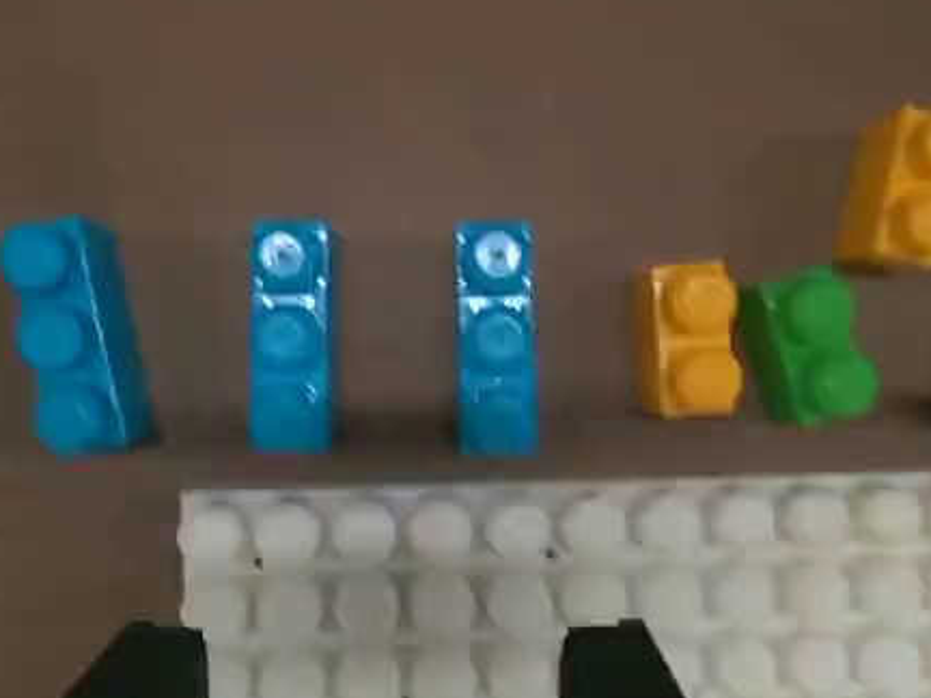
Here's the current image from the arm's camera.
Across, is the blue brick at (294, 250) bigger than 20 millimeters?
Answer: Yep
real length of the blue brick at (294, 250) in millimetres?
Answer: Roughly 92 millimeters
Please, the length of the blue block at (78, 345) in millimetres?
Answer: Roughly 92 millimeters
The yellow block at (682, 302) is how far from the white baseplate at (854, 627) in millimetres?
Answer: Roughly 165 millimeters
